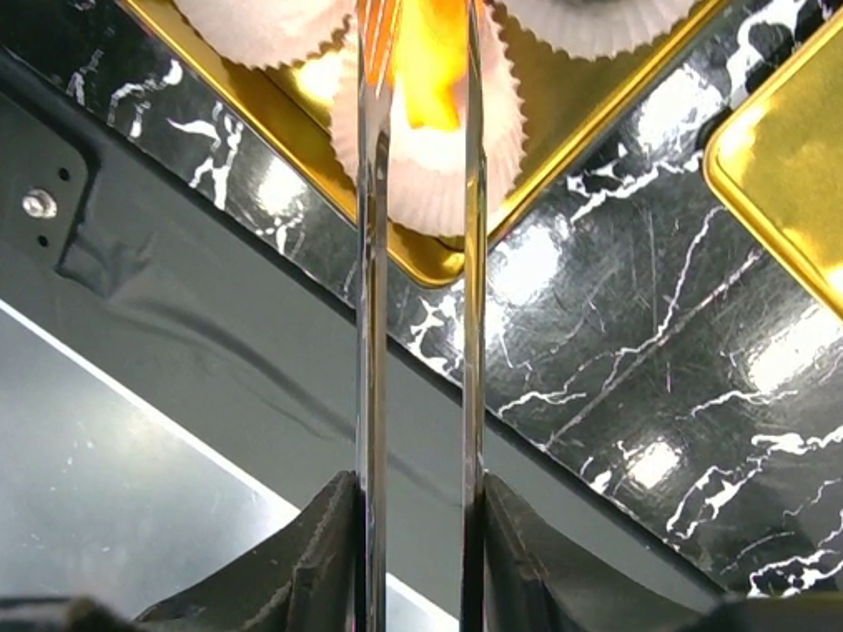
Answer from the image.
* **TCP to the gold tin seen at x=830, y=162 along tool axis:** 13 centimeters
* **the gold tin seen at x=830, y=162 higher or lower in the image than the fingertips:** Higher
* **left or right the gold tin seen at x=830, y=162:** Right
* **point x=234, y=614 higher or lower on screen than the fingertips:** Lower
